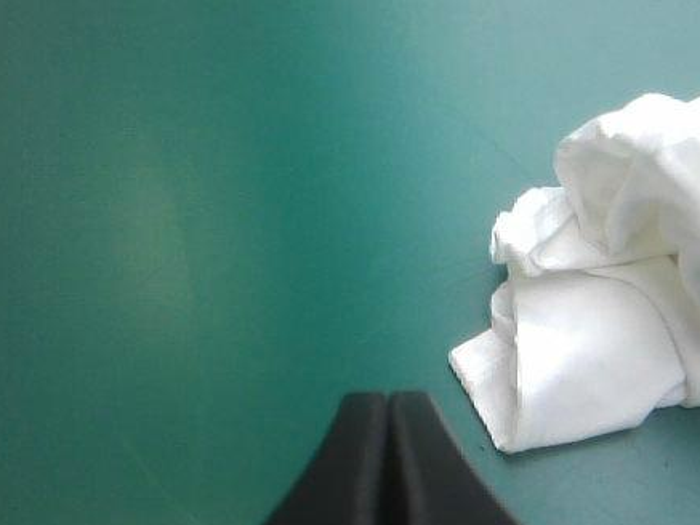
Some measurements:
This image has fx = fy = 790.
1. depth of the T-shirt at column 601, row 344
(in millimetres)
about 421 mm
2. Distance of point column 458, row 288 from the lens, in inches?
about 18.3 in
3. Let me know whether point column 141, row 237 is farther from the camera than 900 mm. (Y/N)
N
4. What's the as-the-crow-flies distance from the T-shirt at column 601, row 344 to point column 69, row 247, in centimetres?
about 33.8 cm
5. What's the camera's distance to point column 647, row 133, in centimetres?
about 35.0 cm
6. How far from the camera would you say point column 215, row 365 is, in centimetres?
about 47.5 cm
